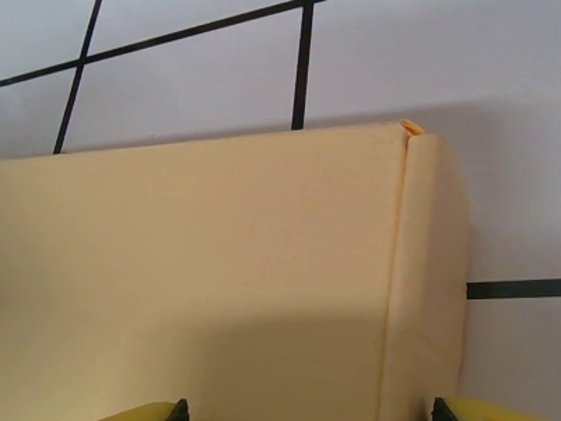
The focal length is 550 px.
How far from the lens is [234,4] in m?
0.199

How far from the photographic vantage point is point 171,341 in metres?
0.104

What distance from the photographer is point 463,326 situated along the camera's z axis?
0.400 feet

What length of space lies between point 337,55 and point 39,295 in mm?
107

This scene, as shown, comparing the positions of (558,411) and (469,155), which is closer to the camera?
(558,411)

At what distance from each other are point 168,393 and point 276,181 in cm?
4.4

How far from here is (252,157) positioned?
113 mm

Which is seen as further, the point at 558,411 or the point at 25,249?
the point at 25,249

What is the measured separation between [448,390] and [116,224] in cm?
7.7

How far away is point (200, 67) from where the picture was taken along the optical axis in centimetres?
19.4

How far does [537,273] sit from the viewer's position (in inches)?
4.70

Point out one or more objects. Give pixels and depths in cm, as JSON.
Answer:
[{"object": "box", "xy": [160, 263], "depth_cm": 11.2}]

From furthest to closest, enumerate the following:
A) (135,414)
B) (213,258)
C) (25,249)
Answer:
1. (25,249)
2. (213,258)
3. (135,414)

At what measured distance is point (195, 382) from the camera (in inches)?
3.88

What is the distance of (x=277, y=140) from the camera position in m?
0.112

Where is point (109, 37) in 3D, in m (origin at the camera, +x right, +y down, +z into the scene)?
(-0.068, -0.069, 0.225)

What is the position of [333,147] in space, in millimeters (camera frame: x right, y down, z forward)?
(10, -12, 106)

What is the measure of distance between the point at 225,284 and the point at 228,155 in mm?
28
